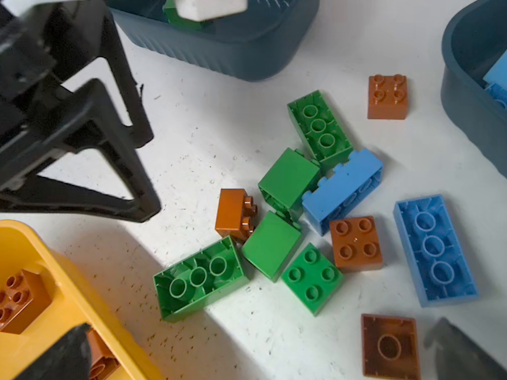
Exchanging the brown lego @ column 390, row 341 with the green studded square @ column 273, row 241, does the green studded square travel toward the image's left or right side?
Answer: Right
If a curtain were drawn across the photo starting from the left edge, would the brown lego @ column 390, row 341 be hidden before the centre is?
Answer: No
